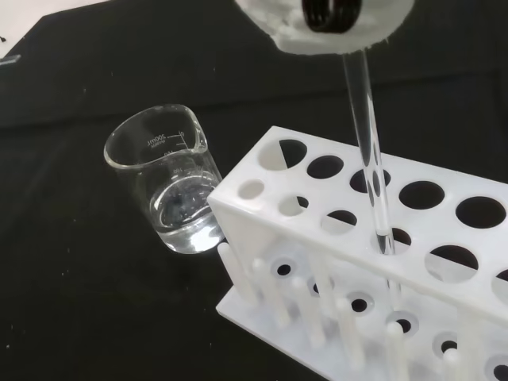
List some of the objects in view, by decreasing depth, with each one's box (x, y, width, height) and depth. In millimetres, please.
1. glass beaker: [104, 105, 120, 149]; 382 mm
2. white test tube rack: [208, 127, 300, 254]; 332 mm

